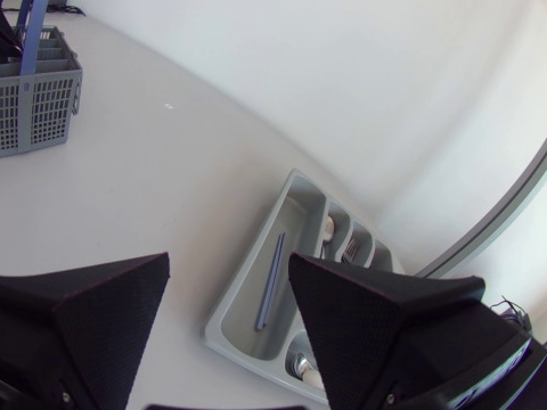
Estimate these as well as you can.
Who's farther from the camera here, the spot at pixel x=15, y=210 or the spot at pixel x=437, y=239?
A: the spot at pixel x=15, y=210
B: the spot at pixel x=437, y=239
B
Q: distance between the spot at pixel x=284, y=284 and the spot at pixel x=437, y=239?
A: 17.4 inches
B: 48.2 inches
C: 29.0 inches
C
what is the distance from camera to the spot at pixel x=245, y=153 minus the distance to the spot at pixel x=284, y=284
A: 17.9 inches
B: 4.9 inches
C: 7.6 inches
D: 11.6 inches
C
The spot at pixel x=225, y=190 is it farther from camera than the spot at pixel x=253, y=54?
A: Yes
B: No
B
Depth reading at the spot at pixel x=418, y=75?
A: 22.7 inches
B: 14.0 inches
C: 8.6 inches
A
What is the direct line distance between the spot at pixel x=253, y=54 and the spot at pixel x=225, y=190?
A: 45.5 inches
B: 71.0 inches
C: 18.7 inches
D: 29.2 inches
C
